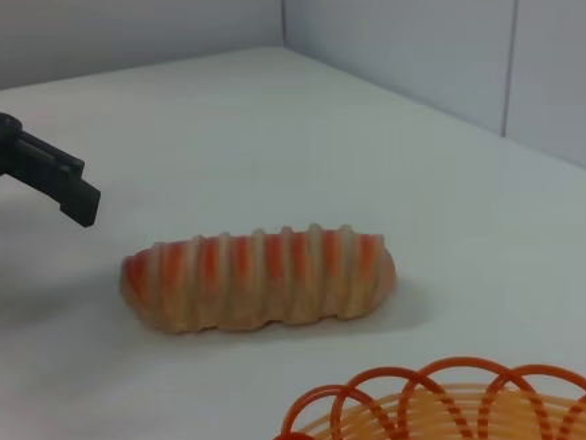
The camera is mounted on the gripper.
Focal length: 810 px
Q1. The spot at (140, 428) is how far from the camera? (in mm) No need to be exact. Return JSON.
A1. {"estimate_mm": 368}

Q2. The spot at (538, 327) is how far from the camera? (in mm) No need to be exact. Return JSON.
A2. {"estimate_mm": 424}

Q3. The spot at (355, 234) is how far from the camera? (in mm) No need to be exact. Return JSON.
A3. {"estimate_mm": 450}

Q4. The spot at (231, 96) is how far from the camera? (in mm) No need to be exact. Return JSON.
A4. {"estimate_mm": 831}

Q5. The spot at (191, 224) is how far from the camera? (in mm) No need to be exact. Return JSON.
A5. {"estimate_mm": 560}

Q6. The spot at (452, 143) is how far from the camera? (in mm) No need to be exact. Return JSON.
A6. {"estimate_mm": 679}

